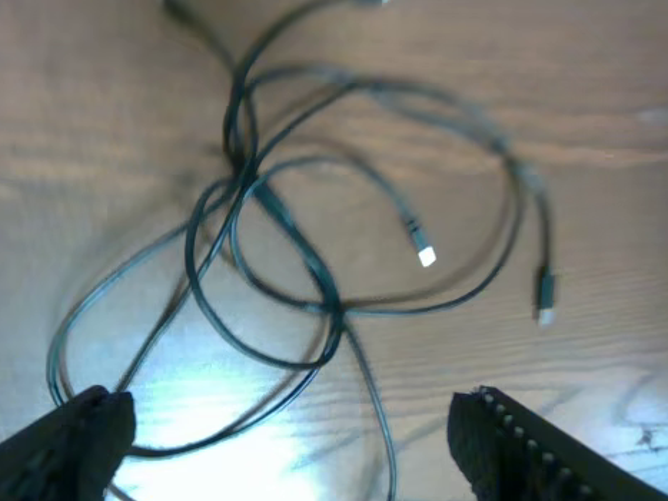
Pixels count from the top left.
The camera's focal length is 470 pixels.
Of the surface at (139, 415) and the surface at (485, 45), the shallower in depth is the surface at (139, 415).
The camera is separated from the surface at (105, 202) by 27.2 cm.
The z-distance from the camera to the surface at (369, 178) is 33.2 cm.
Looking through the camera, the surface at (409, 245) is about 34.6 cm away.
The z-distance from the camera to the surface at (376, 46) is 32.9 cm.
